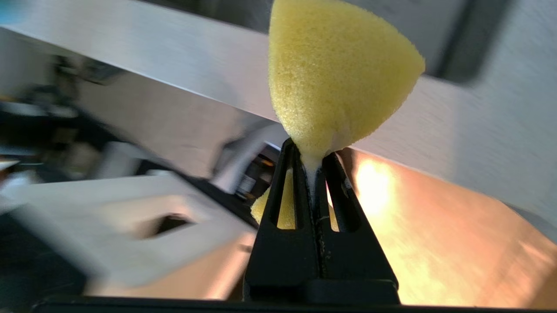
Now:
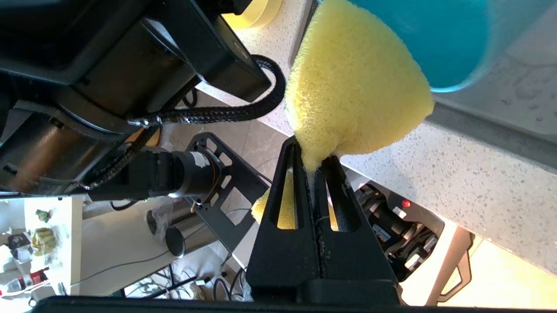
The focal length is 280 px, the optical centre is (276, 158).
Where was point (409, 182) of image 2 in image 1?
[239, 100]
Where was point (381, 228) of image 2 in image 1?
hidden
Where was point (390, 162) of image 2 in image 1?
[222, 83]
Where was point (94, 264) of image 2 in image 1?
out of view
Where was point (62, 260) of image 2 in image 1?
out of view
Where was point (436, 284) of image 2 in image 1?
hidden
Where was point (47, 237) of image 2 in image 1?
out of view
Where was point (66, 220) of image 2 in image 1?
out of view
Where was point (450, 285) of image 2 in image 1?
hidden
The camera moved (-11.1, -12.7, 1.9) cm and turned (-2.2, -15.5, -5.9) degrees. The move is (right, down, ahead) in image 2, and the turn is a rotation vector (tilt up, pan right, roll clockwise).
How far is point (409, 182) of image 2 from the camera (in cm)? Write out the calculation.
In image 1: (239, 100)
Lens distortion: small
Corrected for the turn = (239, 100) rotated by (2.2, 15.5, 5.9) degrees = (322, 89)
Parallax in y = 89 - 182 = -93 px
Pixels from centre = 89 - 158 = -69 px
Depth = (focal length * move down - pixels from centre * move ahead) / parallax = (280 * (-12.7) - (-69) * 1.9) / (-93) = (-3556 - (-131.1)) / (-93) = -3424.9 / (-93) = 36.8 cm
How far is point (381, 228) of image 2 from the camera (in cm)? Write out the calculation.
In image 1: hidden, so can't triangulate
Depth ≈ 98.8 cm
